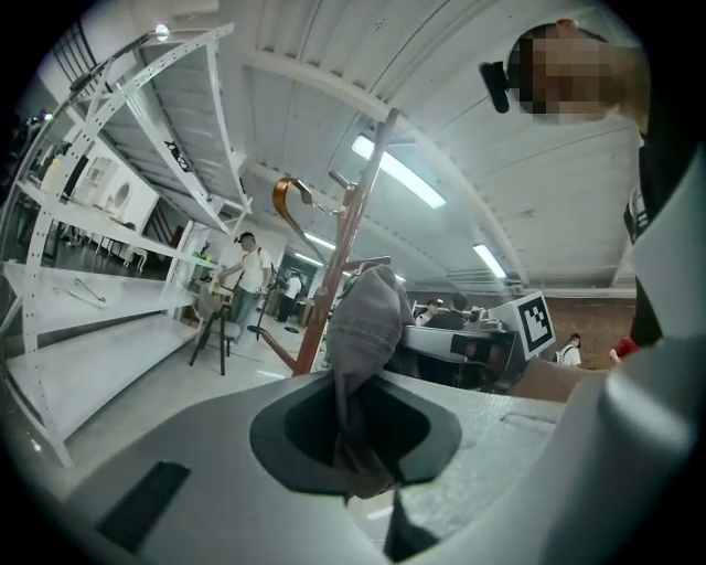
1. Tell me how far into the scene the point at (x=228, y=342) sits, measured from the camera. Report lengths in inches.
65.9
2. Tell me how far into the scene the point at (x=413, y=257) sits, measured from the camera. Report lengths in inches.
156.3
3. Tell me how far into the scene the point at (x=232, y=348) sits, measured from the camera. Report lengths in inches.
75.4
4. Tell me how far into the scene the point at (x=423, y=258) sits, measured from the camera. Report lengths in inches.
155.7
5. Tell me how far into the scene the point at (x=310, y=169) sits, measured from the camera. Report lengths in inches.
91.5
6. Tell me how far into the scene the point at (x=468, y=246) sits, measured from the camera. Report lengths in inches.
115.2
